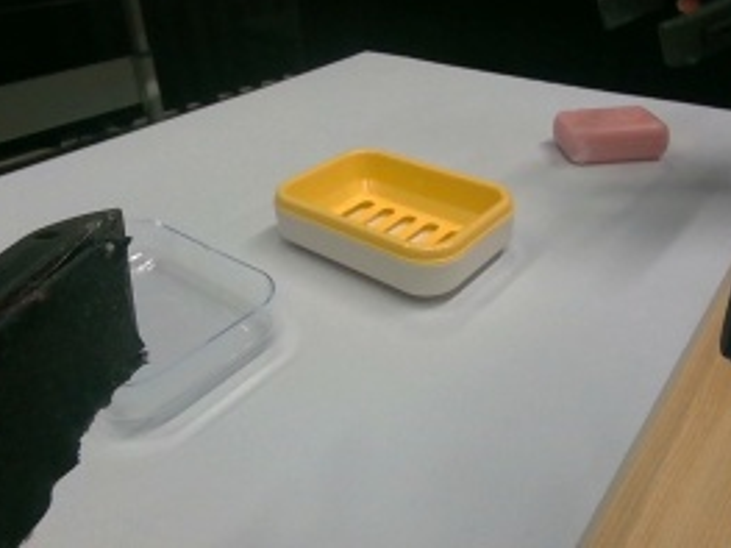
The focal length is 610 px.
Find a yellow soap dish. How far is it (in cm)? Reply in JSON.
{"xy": [407, 221], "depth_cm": 38.8}
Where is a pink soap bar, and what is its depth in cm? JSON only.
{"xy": [604, 134], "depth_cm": 46.0}
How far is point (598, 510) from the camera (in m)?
0.217
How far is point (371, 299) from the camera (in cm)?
33.1
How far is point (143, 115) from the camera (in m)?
2.148
